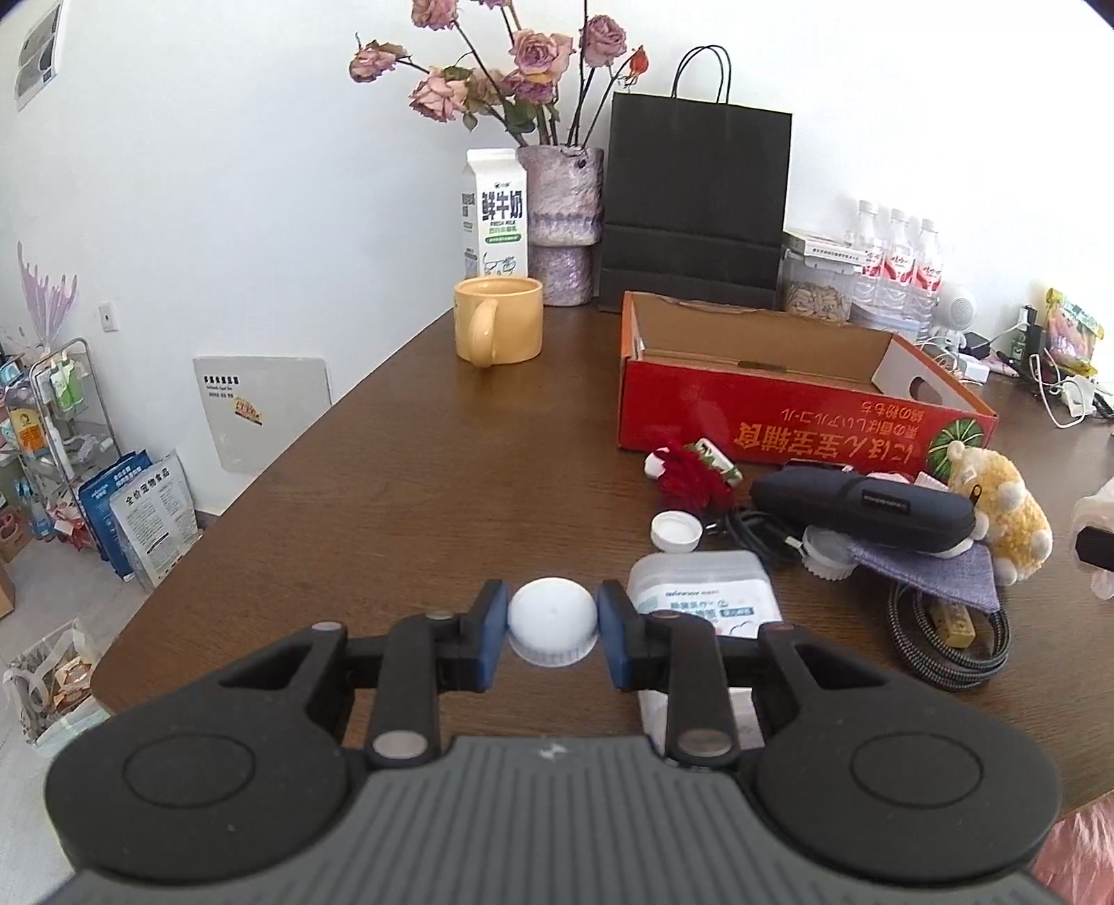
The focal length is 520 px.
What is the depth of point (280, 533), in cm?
29.8
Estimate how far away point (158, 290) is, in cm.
96.3
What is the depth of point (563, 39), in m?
0.475
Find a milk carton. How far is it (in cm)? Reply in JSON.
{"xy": [493, 202], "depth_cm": 62.2}
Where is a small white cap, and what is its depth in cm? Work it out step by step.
Location: (551, 617)
Endpoints: (552, 577), (552, 666)
Span in pixels = 666 - 577 = 89 px
True span ≈ 2.2 cm
Depth = focal length × true span / span in pixels = 520 × 2.2 / 89 = 12.9 cm
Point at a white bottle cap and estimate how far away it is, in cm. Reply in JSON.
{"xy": [826, 551], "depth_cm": 27.2}
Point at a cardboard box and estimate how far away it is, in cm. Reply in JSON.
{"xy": [775, 388], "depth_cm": 33.8}
